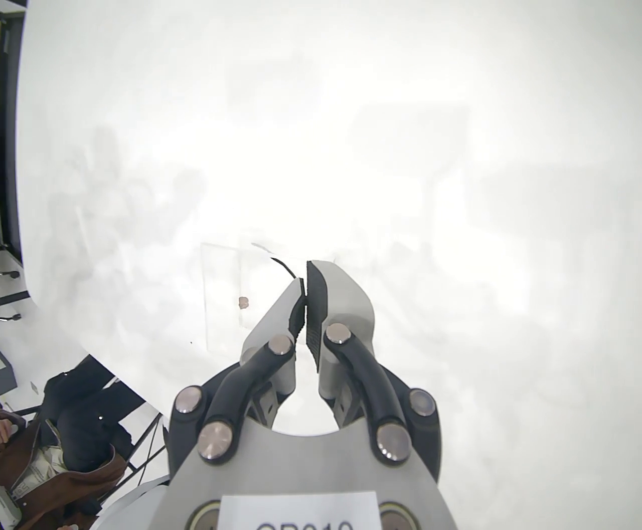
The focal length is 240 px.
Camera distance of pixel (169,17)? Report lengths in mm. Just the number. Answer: 186
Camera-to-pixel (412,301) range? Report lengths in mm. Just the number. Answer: 178
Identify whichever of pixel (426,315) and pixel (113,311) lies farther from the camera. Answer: pixel (113,311)
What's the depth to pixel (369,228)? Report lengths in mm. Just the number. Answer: 175
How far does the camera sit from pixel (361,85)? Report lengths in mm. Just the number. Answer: 155
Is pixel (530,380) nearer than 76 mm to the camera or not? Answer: no
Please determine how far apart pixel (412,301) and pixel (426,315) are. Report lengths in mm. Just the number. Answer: 14
